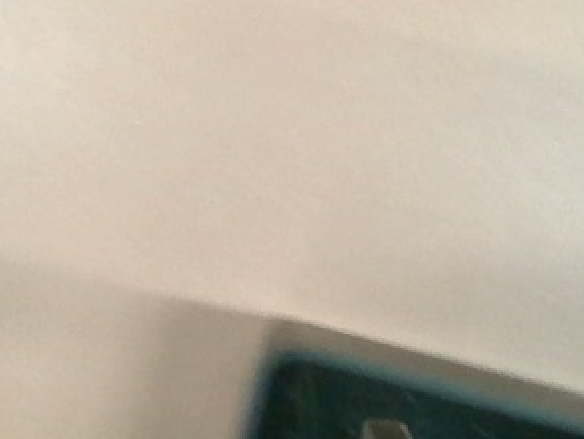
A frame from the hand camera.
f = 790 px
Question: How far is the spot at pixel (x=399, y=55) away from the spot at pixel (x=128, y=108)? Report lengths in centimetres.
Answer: 13.6 cm

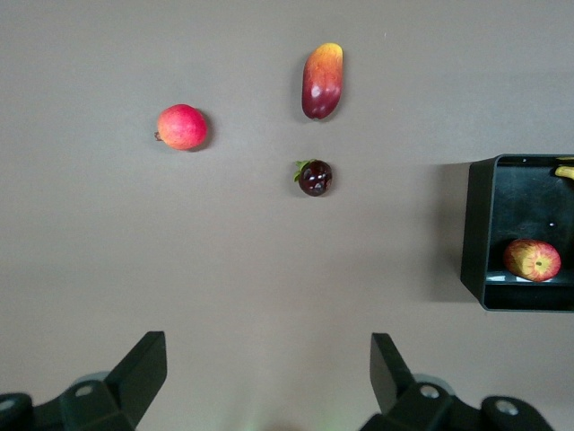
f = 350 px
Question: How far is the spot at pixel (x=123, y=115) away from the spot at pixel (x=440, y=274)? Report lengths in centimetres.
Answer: 65.1 cm

